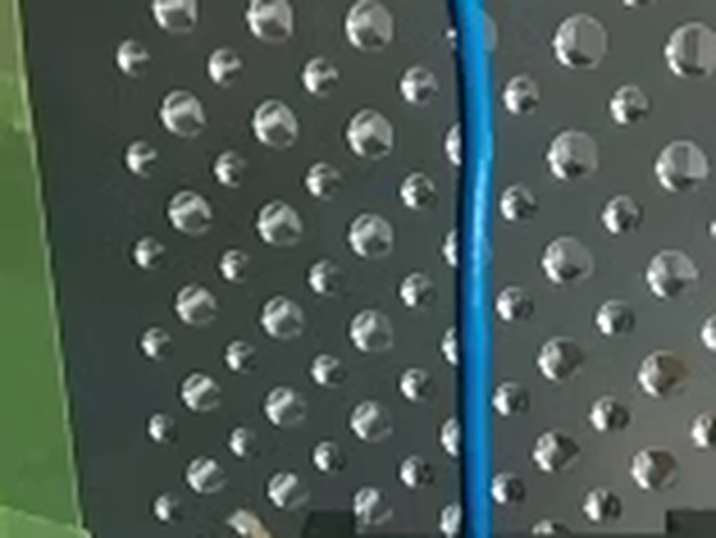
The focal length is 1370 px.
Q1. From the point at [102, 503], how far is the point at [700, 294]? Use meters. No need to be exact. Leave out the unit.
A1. 0.15

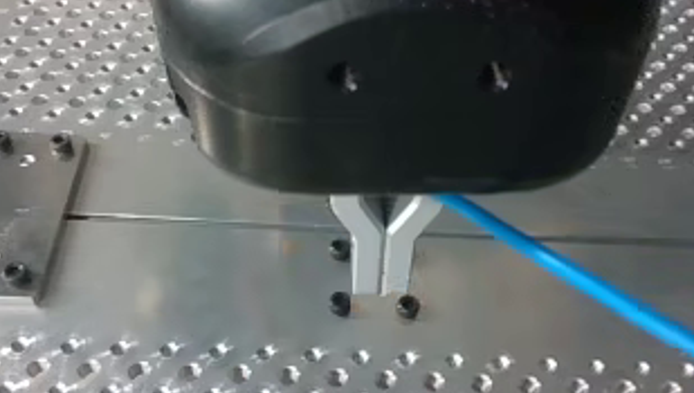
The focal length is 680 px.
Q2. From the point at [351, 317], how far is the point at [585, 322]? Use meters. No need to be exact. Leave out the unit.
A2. 0.10

